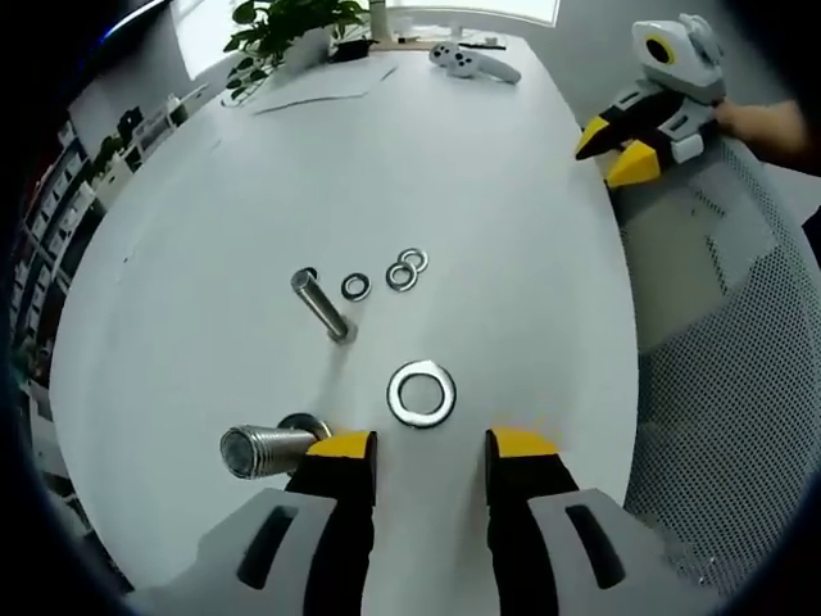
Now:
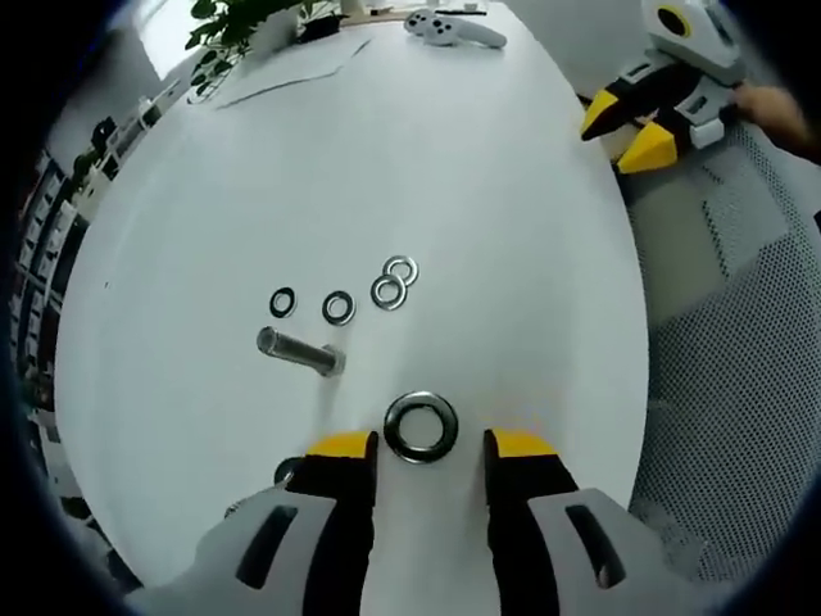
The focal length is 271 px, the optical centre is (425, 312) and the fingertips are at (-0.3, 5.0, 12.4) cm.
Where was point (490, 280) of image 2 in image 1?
[491, 274]
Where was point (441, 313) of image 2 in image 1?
[447, 298]
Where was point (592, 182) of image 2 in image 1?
[587, 201]
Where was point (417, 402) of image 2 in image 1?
[420, 371]
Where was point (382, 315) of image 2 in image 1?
[395, 295]
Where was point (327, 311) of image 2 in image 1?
[346, 288]
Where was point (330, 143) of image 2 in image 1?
[356, 153]
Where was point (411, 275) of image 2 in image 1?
[422, 263]
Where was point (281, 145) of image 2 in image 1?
[310, 152]
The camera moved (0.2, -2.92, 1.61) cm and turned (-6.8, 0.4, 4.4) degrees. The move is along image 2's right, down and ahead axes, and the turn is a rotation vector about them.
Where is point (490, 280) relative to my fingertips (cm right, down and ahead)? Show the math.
Match in image 1: (491, 274)
Lens distortion: small
With the camera's turn undone = (491, 274) rotated by (6.8, -0.4, -4.4) degrees = (486, 236)
Parallax in y = 236 - 280 = -44 px
Pixels from centre = 236 - 312 = -76 px
Depth = (focal length · move down - pixels from centre · move ahead) / parallax = (271 · (-2.92) - (-76) · 1.61) / (-44) = (-791.32 - (-122.36)) / (-44) = -668.96 / (-44) = 15.2 cm
Right of the camera = (x - centre x) · depth / focal length = (490 - 425) · 15.2 / 271 = 3.6 cm
Down from the camera = (y - centre y) · depth / focal length = (280 - 312) · 15.2 / 271 = -1.8 cm
From the fingertips = (right, down, depth) - fingertips = (3.6, -1.8, 15.2) - (-0.3, 5.0, 12.4) = (3.9, -6.8, 2.8) cm
If I closed now, would that point be between the fingertips? no
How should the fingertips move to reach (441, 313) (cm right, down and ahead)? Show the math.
Match in image 1: (447, 298)
Lens distortion: small
With the camera's turn undone = (447, 298) rotated by (6.8, -0.4, -4.4) degrees = (443, 264)
Parallax in y = 264 - 313 = -49 px
Pixels from centre = 264 - 312 = -48 px
Depth = (focal length · move down - pixels from centre · move ahead) / parallax = (271 · (-2.92) - (-48) · 1.61) / (-49) = (-791.32 - (-77.28)) / (-49) = -714.04 / (-49) = 14.6 cm
Right of the camera = (x - centre x) · depth / focal length = (441 - 425) · 14.6 / 271 = 0.9 cm
Down from the camera = (y - centre y) · depth / focal length = (313 - 312) · 14.6 / 271 = 0.1 cm
From the fingertips = (right, down, depth) - fingertips = (0.9, 0.1, 14.6) - (-0.3, 5.0, 12.4) = (1.2, -4.9, 2.2) cm
If I closed now, would that point be between the fingertips? no
